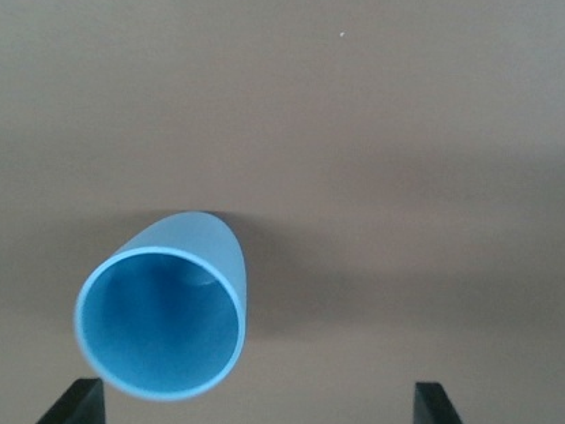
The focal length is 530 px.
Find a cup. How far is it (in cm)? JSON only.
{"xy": [161, 310], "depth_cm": 31.0}
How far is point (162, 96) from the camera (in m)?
0.319
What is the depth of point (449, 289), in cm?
34.8
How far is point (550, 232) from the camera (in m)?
0.338
